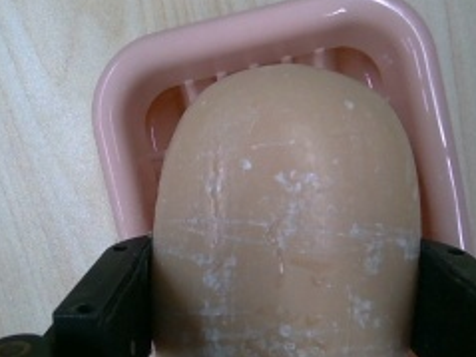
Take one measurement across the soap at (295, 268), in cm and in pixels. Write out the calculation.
Real span: about 5.0 cm
Endpoints: (154, 268), (417, 268)
Span in the image = 417 - 154 = 263 px
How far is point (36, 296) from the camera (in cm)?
14.3
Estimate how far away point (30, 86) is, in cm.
13.5
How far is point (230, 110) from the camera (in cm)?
7.8
